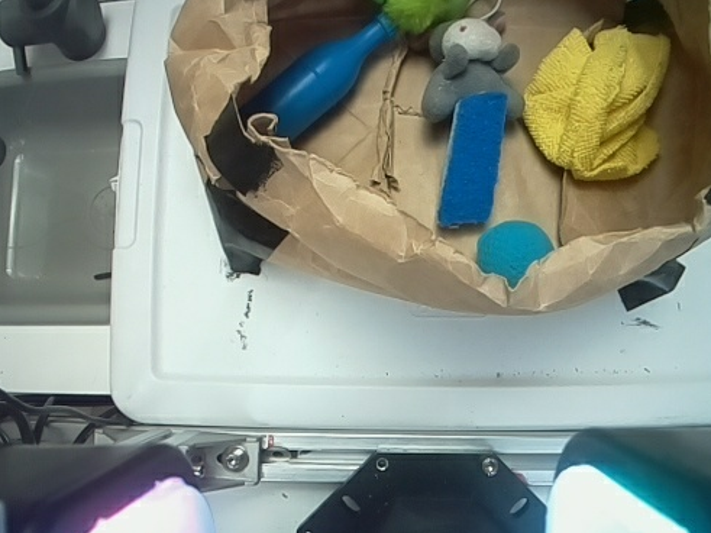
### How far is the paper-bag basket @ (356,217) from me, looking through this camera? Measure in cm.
16.3 cm or so.

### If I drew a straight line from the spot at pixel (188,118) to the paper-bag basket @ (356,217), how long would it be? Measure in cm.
approx 8.2 cm

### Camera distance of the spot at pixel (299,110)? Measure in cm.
27.2 cm from the camera.

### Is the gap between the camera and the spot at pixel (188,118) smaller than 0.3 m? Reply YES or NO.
YES.

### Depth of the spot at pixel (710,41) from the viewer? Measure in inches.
It's roughly 7.0 in from the lens.

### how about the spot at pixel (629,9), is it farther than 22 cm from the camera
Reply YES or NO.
YES.

